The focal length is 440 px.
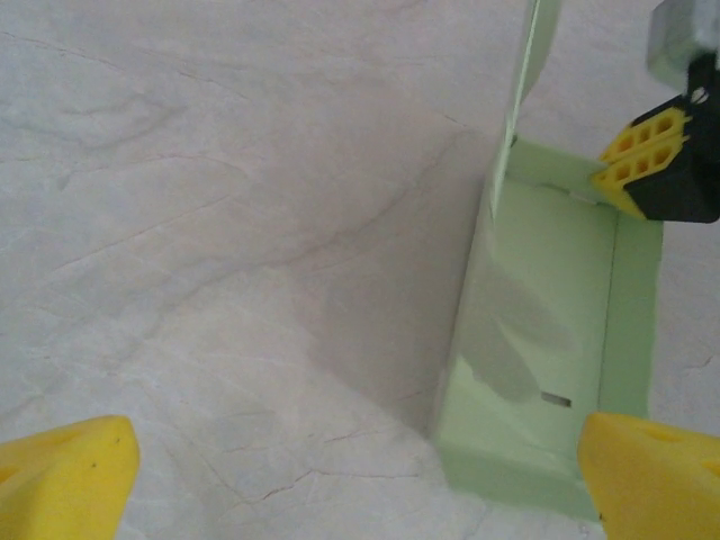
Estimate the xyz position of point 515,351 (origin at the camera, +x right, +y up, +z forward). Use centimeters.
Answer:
(10.2, -5.0, 27.7)

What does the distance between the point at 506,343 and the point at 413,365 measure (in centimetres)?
6.3

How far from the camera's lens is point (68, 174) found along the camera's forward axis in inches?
9.96

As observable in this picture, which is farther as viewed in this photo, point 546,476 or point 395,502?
point 546,476

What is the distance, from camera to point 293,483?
0.229 meters

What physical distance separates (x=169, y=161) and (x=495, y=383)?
0.792 ft

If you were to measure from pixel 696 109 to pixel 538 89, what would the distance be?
5.87 inches

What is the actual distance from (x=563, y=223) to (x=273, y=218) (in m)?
0.200

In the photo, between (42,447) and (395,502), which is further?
(395,502)

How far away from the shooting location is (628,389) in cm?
27.0

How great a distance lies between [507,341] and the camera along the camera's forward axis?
0.278m

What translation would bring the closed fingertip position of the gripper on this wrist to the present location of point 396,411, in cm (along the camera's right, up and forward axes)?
(2.4, -4.5, 16.0)

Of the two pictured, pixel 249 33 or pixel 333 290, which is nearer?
pixel 333 290

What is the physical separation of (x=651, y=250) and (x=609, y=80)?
0.622 feet

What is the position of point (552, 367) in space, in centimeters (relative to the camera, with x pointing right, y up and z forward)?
(12.7, -6.1, 27.9)

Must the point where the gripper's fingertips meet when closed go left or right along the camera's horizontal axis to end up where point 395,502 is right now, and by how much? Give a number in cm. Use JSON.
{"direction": "right", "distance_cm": 2.2}

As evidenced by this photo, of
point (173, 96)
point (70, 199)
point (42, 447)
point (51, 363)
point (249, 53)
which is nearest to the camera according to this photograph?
point (42, 447)

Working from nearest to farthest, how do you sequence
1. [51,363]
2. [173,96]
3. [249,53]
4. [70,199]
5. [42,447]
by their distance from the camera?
[42,447], [51,363], [70,199], [173,96], [249,53]

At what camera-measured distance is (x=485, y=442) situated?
25.7 centimetres

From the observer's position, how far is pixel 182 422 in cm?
22.7

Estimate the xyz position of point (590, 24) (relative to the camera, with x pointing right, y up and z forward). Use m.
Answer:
(0.220, 0.230, 0.406)

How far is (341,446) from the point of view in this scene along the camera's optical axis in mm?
240

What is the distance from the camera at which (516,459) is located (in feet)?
0.844

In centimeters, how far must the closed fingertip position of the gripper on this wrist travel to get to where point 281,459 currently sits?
15.7

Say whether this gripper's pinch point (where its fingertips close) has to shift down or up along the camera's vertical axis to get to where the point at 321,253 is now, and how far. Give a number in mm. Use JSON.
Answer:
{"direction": "up", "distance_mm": 46}

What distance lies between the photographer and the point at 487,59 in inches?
14.18

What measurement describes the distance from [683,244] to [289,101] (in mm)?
321
